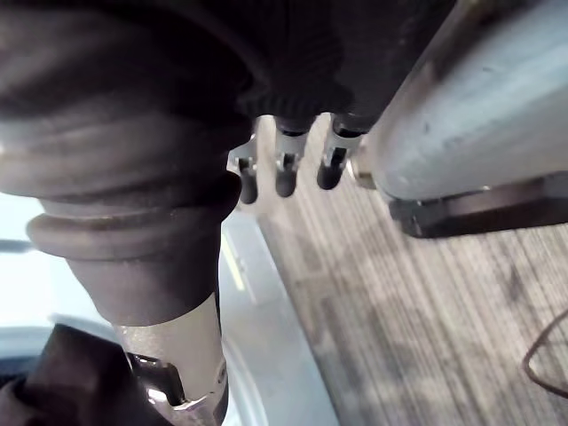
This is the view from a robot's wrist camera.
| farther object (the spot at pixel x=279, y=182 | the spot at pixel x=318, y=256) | spot at pixel x=318, y=256 |
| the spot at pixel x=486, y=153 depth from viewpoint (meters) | 0.111 |
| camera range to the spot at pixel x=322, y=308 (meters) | 0.500 |
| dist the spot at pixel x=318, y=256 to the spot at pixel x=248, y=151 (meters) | 0.380 |
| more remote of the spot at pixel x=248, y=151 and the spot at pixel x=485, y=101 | spot at pixel x=248, y=151 |
